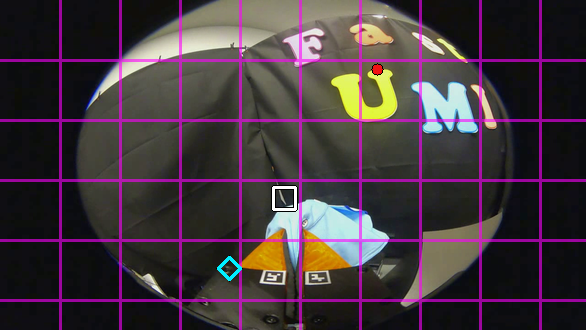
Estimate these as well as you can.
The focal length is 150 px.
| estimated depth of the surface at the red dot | 48.9 centimetres |
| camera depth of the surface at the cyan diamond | 6.3 centimetres |
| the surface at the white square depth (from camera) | 95.1 centimetres |
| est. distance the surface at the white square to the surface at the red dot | 101.6 centimetres |
